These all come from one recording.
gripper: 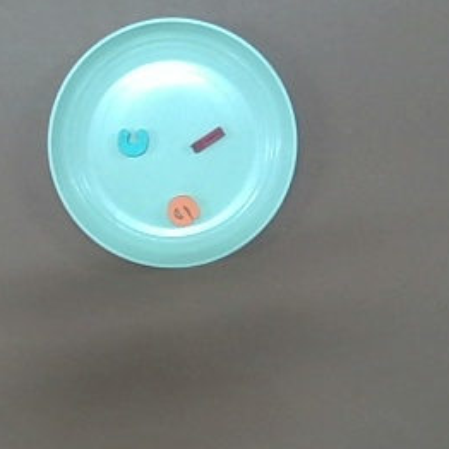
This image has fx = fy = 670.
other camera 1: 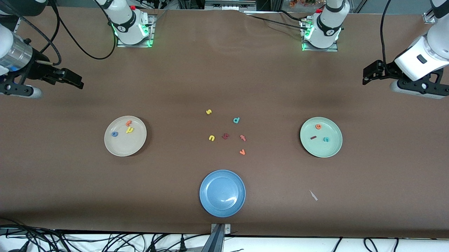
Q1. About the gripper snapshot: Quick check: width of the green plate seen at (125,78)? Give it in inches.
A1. 7.7

